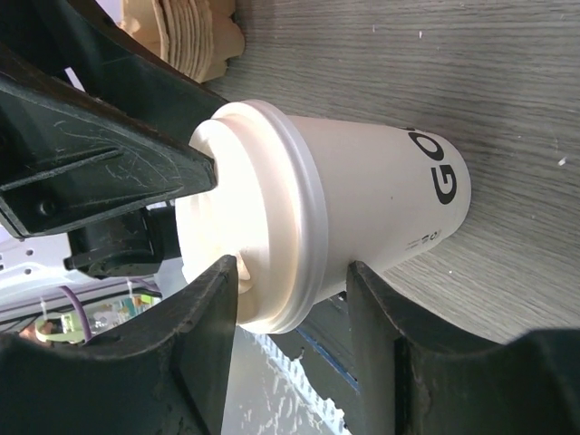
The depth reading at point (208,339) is 10 centimeters.
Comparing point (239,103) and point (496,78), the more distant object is point (496,78).
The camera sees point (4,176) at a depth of 15 centimeters.
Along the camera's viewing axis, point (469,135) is 18 centimeters out.
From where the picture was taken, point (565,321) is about 16 centimeters away.
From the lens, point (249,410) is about 48 centimeters away.
